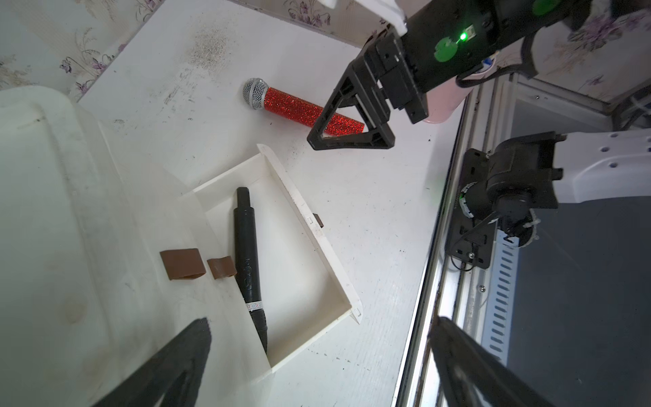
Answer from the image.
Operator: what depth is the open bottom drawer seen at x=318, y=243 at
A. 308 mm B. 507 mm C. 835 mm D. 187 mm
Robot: A
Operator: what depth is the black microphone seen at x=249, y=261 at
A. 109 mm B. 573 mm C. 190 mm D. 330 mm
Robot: D
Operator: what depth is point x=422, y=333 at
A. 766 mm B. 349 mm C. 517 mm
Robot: B
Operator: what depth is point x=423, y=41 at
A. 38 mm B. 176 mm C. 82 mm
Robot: B
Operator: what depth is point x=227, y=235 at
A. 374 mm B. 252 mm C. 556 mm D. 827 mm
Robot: A
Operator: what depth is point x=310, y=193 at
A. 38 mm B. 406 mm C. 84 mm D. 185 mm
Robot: B
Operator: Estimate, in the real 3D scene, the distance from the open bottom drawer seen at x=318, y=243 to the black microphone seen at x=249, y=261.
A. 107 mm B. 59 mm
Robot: A
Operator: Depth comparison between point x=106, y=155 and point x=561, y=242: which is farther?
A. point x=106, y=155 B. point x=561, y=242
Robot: B
